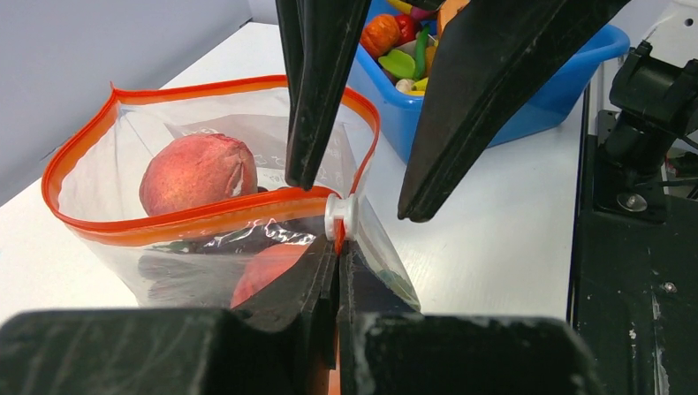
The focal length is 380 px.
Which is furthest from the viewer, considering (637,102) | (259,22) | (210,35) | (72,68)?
(259,22)

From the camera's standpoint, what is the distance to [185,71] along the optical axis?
0.75 meters

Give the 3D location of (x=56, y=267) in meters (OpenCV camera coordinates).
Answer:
(-0.341, 0.081, 0.444)

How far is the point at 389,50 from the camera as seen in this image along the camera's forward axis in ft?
2.10

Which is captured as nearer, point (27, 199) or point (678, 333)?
point (678, 333)

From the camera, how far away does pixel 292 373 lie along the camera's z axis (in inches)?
2.16

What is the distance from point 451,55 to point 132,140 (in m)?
0.21

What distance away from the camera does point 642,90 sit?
1.253 feet

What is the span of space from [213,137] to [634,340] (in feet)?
1.26

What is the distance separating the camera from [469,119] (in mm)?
102

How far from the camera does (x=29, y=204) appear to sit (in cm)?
52.2

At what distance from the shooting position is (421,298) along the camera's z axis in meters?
0.38

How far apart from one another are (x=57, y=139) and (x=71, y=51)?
0.459 feet

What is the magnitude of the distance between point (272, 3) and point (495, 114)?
3.000 ft

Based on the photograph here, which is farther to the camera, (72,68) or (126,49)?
(126,49)

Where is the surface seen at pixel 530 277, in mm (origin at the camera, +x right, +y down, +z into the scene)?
(183, 81, 382)

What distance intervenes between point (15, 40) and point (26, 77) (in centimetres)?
5.0

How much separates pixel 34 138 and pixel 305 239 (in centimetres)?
64.0

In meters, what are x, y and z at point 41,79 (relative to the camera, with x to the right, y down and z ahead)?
(-0.461, -0.177, 0.572)

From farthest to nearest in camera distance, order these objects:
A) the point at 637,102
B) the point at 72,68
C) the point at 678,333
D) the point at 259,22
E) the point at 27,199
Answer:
the point at 259,22, the point at 72,68, the point at 27,199, the point at 637,102, the point at 678,333

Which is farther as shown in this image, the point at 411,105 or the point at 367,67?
the point at 367,67

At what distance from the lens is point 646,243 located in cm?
39.4

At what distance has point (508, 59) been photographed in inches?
3.69
